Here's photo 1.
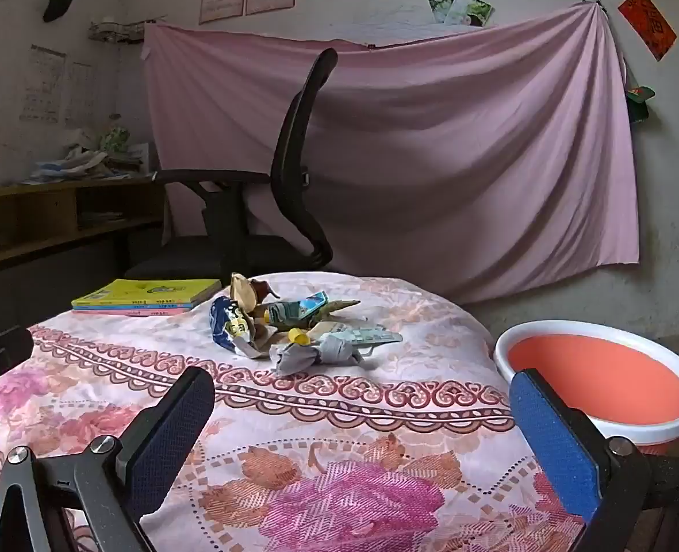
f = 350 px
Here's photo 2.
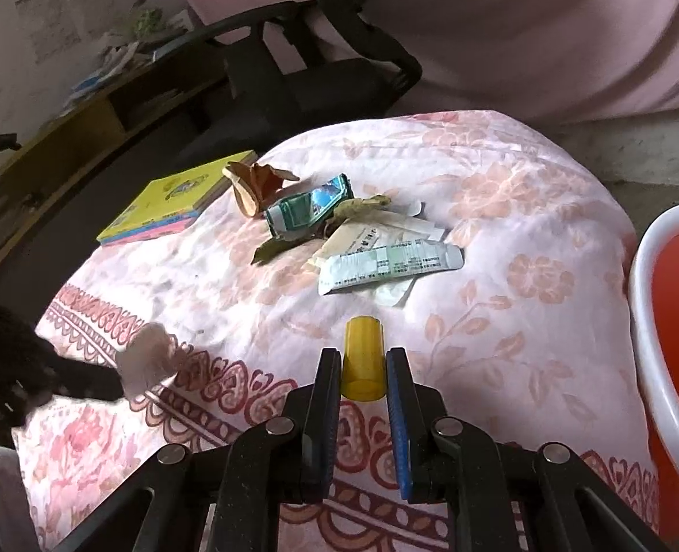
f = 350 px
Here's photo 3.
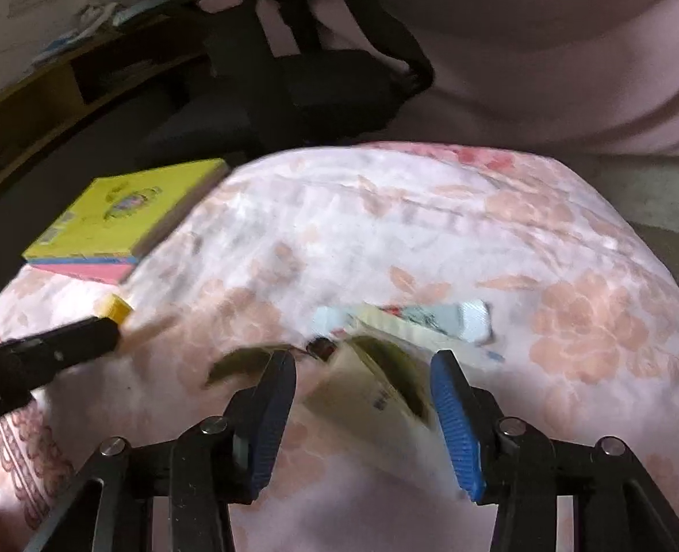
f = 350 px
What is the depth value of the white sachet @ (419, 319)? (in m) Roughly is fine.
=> 0.16 m
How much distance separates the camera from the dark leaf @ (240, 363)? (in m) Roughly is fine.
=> 0.15 m
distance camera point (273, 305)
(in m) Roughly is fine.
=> 0.18 m
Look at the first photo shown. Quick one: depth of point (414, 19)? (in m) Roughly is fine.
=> 1.04 m
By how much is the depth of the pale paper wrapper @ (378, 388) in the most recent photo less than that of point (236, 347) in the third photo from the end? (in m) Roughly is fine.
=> 0.18 m
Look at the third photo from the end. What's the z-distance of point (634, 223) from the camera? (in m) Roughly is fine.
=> 1.01 m
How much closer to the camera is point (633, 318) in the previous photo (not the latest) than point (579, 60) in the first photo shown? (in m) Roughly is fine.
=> 0.82 m
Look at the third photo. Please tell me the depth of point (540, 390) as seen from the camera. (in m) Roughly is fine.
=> 0.12 m
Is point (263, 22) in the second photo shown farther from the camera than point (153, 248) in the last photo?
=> Yes
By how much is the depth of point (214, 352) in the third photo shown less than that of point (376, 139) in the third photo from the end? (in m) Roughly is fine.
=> 0.97 m
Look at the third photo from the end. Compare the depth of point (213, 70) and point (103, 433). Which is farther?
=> Point (213, 70)
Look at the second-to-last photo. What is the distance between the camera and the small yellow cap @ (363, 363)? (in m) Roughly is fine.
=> 0.12 m
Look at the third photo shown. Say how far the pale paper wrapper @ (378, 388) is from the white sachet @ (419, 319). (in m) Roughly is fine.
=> 0.04 m
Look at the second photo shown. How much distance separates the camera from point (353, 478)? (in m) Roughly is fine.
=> 0.12 m
